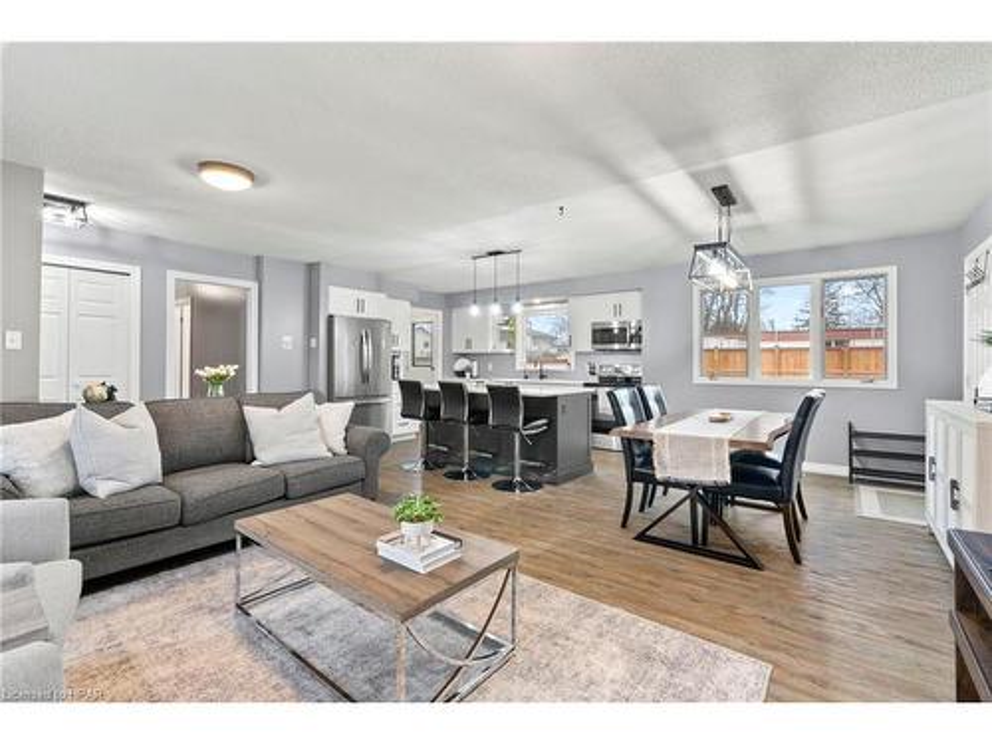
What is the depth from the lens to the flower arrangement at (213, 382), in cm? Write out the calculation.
Opposite edges: (193, 373), (237, 373)
Real size across the view ≈ 32.1 cm
Size in the image = 237 − 193 = 44 px
Focal length ≈ 460 px
Depth = focal length × real size ÷ size in the image = 460 × 32.1 ÷ 44 = 335.6 cm
